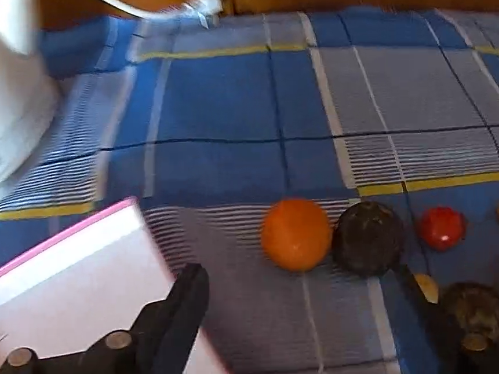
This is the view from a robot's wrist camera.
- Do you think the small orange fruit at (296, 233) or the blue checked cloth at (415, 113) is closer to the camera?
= small orange fruit
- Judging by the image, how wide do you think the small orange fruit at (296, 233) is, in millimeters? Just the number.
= 37
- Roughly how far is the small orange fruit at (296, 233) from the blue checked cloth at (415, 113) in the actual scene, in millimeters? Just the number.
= 156
